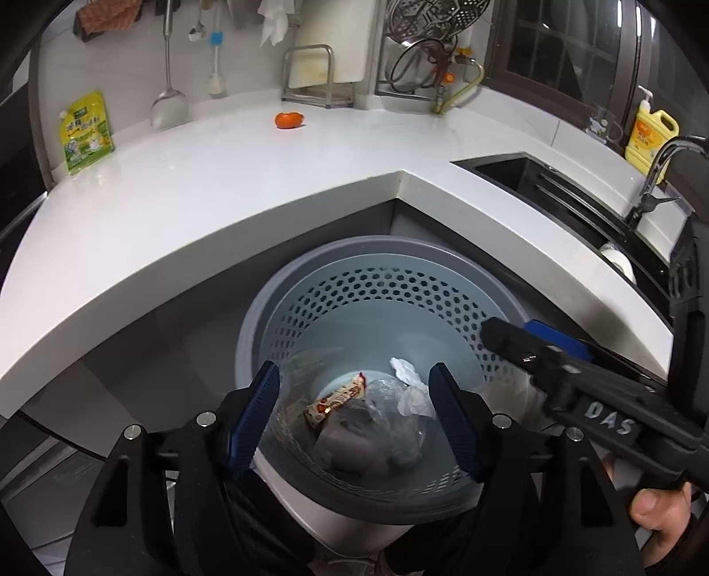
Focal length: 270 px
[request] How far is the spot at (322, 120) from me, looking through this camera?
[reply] roughly 42.1 centimeters
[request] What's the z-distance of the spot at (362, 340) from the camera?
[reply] roughly 38.1 centimeters
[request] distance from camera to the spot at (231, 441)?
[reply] roughly 6.6 centimeters
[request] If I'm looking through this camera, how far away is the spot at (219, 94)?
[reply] roughly 49.3 centimeters
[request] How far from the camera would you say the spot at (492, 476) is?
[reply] roughly 4.9 centimeters
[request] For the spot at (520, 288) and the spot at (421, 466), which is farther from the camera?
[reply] the spot at (421, 466)
